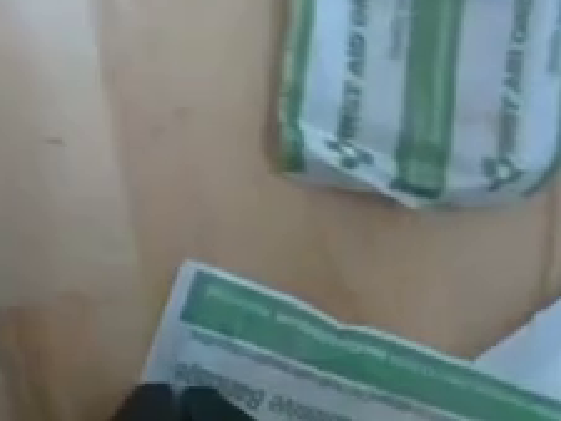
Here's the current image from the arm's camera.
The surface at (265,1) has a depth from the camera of 0.095 metres.
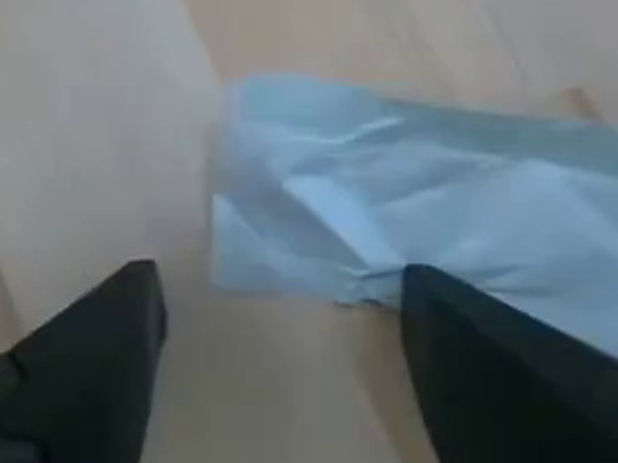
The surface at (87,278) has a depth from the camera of 0.097 metres.
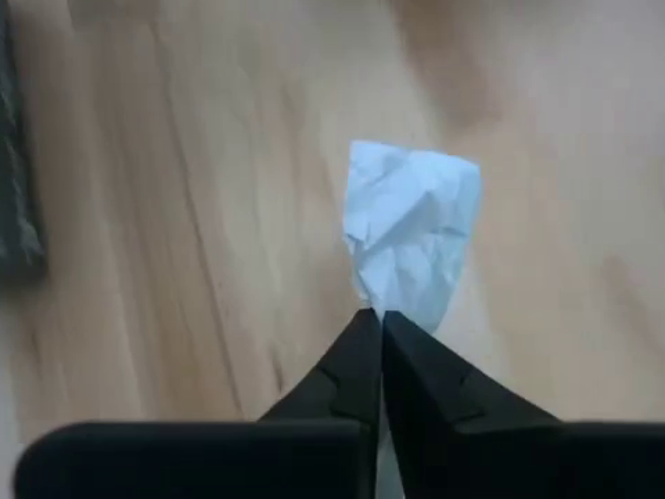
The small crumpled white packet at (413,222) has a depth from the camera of 0.114 metres.
